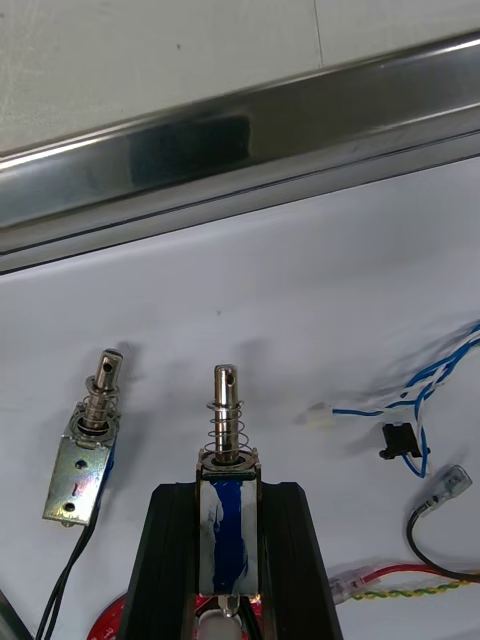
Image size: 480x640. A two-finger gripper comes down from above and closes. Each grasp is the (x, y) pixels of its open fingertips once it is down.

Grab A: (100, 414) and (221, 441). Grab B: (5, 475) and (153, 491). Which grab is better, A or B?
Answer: B

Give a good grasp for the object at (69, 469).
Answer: [[27, 414], [155, 441]]

